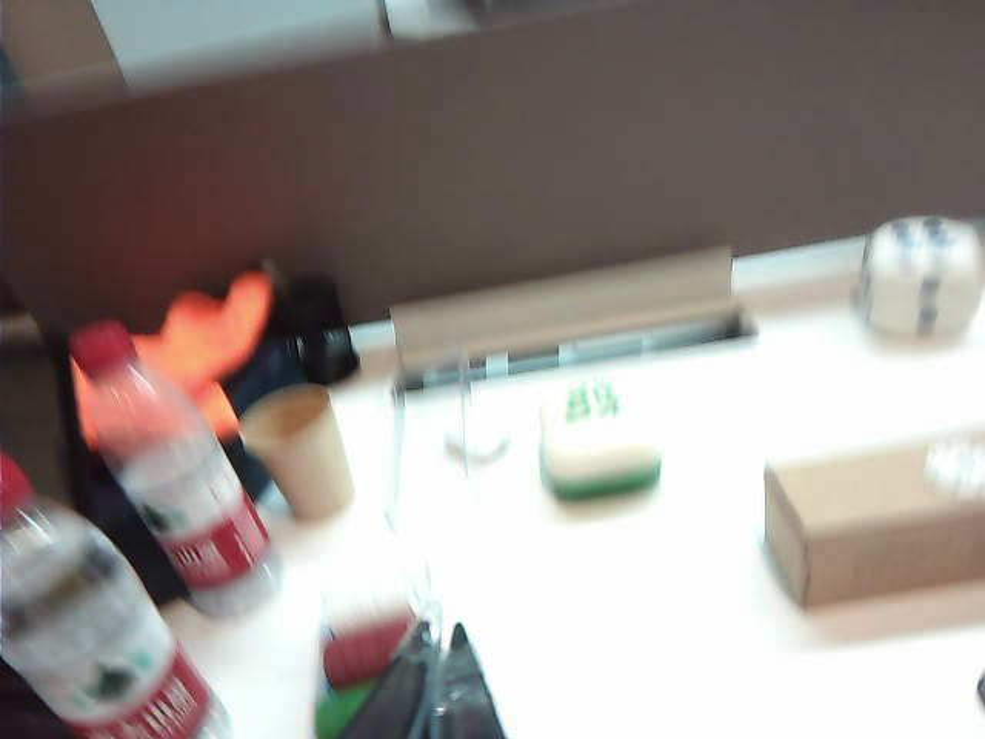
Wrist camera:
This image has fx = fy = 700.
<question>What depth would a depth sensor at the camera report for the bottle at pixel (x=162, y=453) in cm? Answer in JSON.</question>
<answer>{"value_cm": 42.5}</answer>
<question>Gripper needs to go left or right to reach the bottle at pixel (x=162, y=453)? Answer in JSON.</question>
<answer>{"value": "left"}</answer>
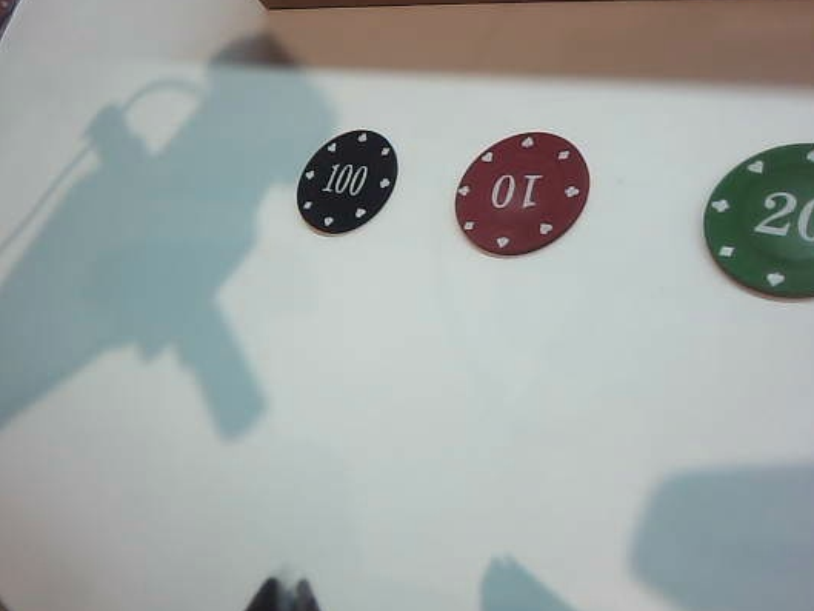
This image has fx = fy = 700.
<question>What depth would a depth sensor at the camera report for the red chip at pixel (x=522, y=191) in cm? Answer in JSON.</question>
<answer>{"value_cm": 20.2}</answer>
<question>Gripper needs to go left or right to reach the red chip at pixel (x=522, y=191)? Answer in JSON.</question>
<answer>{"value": "right"}</answer>
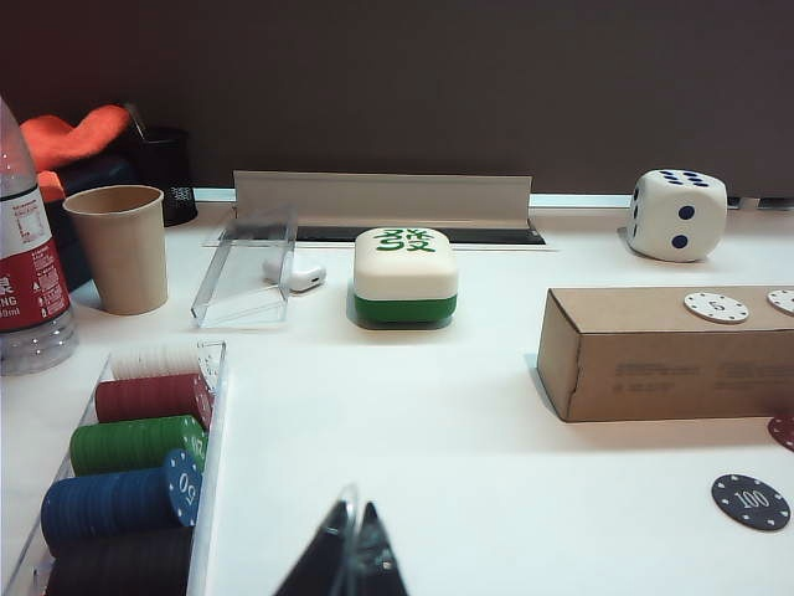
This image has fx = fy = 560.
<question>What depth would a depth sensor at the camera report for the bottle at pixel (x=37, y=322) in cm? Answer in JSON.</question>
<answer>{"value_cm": 38.9}</answer>
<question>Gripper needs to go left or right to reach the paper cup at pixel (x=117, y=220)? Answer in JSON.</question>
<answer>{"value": "left"}</answer>
